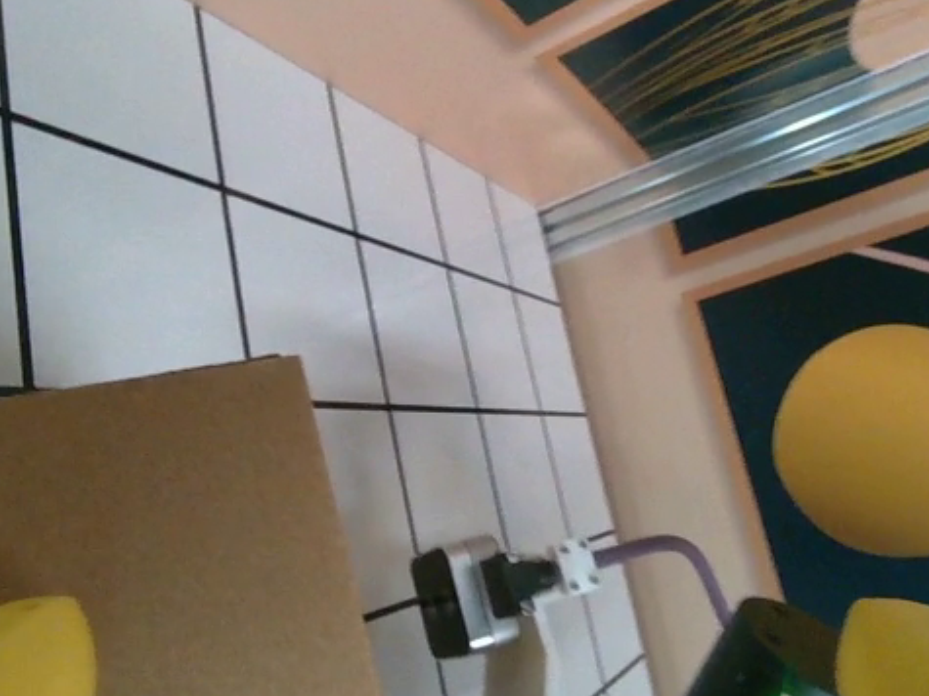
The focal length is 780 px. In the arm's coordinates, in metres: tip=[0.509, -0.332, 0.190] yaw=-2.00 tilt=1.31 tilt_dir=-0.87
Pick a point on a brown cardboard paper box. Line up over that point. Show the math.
Brown cardboard paper box: pixel (165, 501)
Spot straight below the gripper: (144, 686)
Gap right in the image ≈ -0.006 m (measured parallel to the ground, though from here the point appears right of the landing spot)
Gap up in the image ≈ 0.028 m
Image right, in the arm's axes = (cos(yaw), sin(yaw)) = (cos(-2.00), sin(-2.00)) = (-0.416, -0.909)
Image up, in the arm's axes = (-sin(yaw), cos(yaw)) = (0.909, -0.416)
Move = gap right * image right + gap up * image up = -0.006 * (-0.416, -0.909) + 0.028 * (0.909, -0.416) = (0.028, -0.006) m
Goal = tip + move = (0.509, -0.332) + (0.028, -0.006) = (0.537, -0.338) m
Distance to move = sqrt(0.028^2 + (-0.006)^2) = 0.029 m
Already lined up (within 0.02 m)? 0.029 >= 0.02, so no
